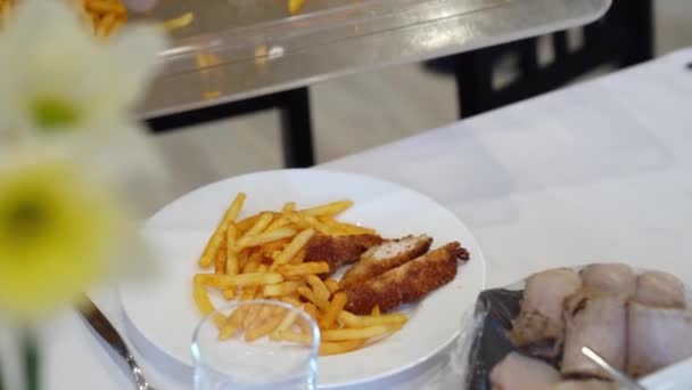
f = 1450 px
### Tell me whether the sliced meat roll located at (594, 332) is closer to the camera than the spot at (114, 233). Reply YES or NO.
NO

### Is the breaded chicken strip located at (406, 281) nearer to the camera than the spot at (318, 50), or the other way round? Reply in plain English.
The breaded chicken strip located at (406, 281), I think.

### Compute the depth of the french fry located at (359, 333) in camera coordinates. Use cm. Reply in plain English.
109.4 cm from the camera.

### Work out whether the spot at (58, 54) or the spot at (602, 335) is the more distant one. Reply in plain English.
The spot at (602, 335) sits farther back.

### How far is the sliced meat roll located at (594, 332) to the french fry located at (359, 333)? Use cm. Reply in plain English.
Around 20.2 cm.

